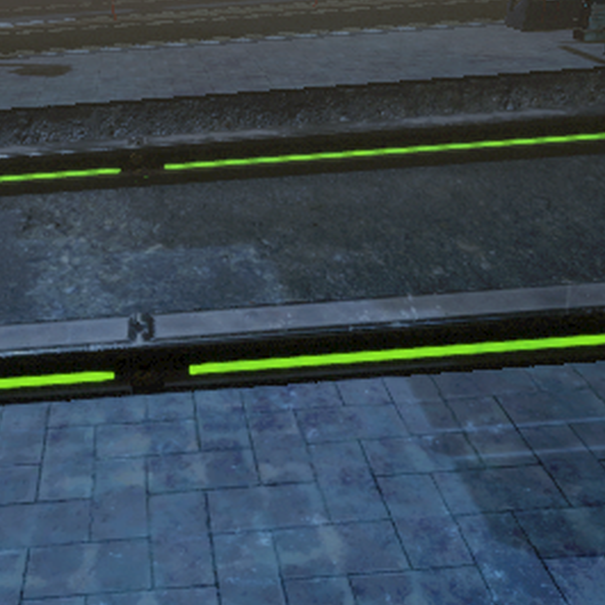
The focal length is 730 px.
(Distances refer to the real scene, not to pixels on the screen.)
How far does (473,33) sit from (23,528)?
60.4 ft

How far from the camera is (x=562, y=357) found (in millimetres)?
8759

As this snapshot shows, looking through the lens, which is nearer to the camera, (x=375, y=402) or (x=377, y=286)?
(x=375, y=402)

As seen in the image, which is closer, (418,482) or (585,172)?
(418,482)

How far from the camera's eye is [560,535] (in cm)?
527

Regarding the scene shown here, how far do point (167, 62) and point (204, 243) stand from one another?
8115 millimetres

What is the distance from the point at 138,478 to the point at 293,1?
23329 millimetres

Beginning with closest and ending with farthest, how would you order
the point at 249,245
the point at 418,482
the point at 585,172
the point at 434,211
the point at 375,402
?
the point at 418,482
the point at 375,402
the point at 249,245
the point at 434,211
the point at 585,172

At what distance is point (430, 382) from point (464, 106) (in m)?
10.7

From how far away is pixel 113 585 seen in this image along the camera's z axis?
15.0 feet

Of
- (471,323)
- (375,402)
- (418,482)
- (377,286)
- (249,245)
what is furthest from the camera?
(249,245)

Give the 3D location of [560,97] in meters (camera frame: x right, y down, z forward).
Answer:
(5.15, -4.29, 16.45)

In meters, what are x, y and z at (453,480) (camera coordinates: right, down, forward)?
(1.03, 1.29, 5.64)

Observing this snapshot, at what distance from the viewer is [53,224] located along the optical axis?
11.9 metres

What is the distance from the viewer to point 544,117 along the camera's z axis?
14.7 metres

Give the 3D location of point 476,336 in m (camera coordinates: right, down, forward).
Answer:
(1.85, 0.37, 8.73)

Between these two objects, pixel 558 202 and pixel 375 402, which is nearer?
pixel 375 402

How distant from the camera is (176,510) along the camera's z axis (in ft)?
17.0

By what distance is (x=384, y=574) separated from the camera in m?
4.86

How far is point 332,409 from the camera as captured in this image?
626cm

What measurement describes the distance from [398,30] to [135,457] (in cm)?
1758

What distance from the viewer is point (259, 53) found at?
60.1 feet

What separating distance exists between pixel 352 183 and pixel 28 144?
615 centimetres
